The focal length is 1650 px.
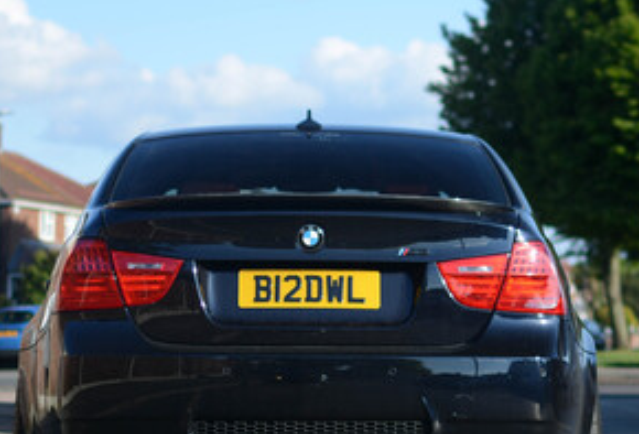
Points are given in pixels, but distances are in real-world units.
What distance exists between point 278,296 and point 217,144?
4.09 feet

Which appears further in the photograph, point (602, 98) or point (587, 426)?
point (602, 98)

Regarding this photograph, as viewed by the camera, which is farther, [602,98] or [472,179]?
[602,98]

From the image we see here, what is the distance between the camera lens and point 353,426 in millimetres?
5682

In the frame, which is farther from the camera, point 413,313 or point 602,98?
point 602,98

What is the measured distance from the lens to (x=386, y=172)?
21.7 feet

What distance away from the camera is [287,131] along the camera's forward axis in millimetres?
6936

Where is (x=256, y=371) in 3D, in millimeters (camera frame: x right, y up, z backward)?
(-216, -531, -5653)

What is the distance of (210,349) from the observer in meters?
5.70

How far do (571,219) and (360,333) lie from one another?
4138 centimetres

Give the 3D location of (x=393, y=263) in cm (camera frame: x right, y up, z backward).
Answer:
(26, -16, -578)

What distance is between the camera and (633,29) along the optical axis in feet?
142

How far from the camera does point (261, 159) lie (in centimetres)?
667

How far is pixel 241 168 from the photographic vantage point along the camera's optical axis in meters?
6.63

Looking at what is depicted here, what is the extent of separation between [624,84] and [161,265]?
38.7m

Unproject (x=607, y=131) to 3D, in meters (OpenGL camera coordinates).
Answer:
(7.68, 2.29, -44.11)

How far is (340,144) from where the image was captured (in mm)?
6808

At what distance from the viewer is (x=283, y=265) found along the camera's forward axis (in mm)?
5768

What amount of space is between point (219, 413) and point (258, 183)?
1.19m

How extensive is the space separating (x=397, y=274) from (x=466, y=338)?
1.08ft

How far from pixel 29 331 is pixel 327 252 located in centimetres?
151
